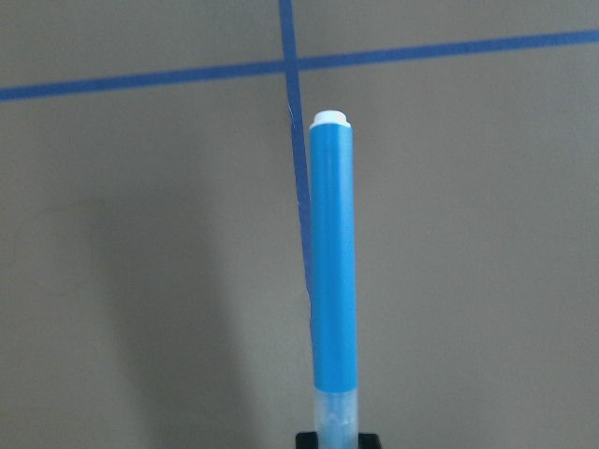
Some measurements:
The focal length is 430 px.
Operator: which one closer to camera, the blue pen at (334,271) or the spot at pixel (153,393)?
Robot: The closer one is the blue pen at (334,271).
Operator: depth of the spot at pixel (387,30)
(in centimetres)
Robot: Its depth is about 33.6 centimetres.
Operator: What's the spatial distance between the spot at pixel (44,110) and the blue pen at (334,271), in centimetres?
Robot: Somewhere around 30.1 centimetres.
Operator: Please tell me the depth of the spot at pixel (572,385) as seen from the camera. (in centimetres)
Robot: Depth: 36.5 centimetres.
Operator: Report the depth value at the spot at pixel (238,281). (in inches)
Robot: I'd estimate 13.6 inches.
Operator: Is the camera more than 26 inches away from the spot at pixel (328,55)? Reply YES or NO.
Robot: NO
